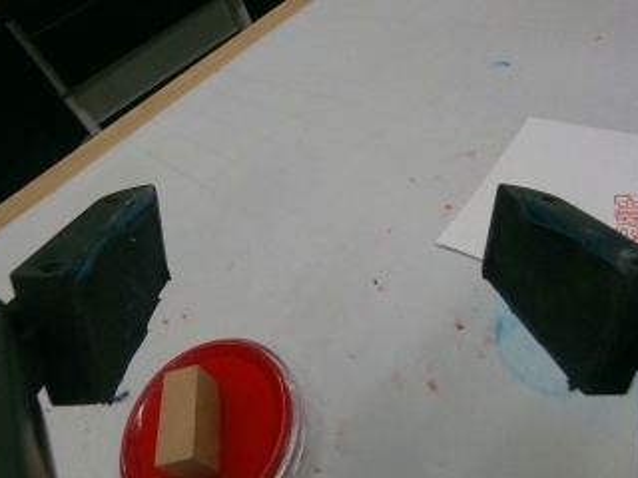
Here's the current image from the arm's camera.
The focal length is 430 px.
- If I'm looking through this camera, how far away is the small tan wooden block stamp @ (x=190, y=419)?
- 153mm or so.
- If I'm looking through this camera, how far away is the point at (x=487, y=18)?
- 351mm or so.
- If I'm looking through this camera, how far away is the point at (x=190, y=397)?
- 159mm or so.
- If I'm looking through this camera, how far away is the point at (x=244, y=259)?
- 253mm or so.
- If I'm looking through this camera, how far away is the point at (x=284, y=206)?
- 276mm or so.
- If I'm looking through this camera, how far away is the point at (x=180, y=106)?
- 420mm or so.
